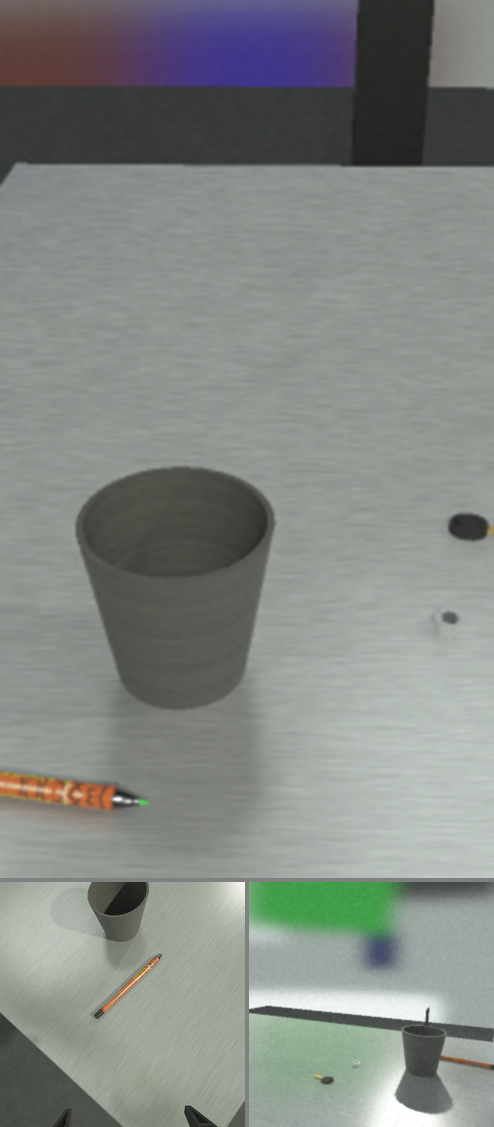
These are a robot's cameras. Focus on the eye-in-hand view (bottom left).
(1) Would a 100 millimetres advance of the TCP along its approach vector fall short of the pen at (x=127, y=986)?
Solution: yes
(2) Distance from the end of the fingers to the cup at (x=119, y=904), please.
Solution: The straight-line distance between the gripper tips and the cup at (x=119, y=904) is 0.328 metres.
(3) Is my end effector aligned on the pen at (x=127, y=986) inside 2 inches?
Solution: yes
